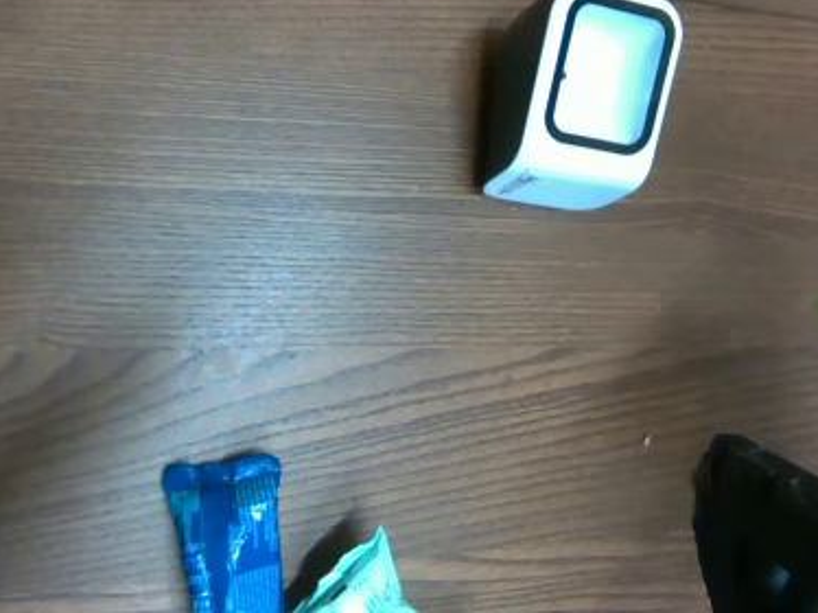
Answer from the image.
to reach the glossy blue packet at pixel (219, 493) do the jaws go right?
No
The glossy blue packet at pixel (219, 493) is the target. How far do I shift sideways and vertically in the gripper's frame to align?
Left: 5.0 centimetres; down: 21.7 centimetres
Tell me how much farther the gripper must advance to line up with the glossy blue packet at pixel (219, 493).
19.7 centimetres
